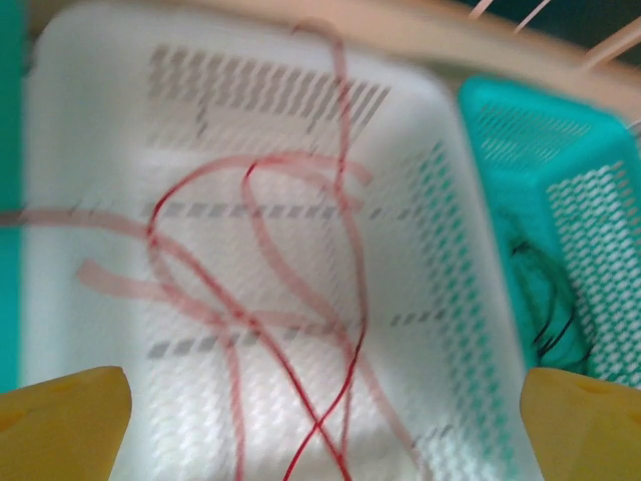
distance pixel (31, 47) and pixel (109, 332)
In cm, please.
15.8cm.
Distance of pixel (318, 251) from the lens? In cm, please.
33.1cm.
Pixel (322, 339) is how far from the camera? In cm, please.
31.1cm.
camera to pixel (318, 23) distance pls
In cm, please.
31.3cm.
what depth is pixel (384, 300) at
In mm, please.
335mm.
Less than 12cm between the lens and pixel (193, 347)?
No.
